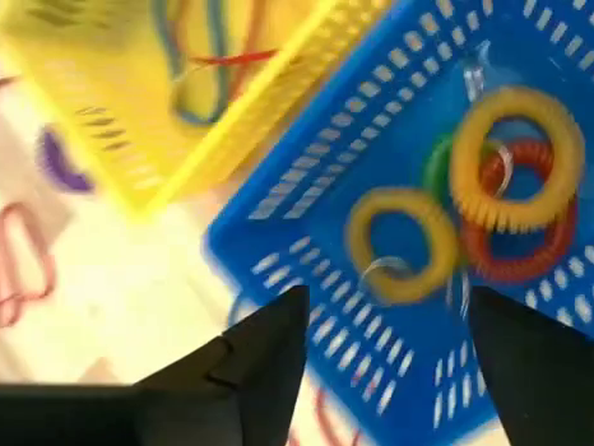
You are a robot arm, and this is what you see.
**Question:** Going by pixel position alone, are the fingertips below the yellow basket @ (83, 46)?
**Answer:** Yes.

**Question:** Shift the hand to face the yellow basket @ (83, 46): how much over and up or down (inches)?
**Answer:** Shift 5.5 inches left and 2.7 inches up.

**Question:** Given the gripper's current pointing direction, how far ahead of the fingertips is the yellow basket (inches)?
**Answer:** Approximately 4.8 inches.

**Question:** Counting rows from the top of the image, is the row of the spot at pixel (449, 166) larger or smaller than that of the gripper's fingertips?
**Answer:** The row number is smaller for the spot at pixel (449, 166).

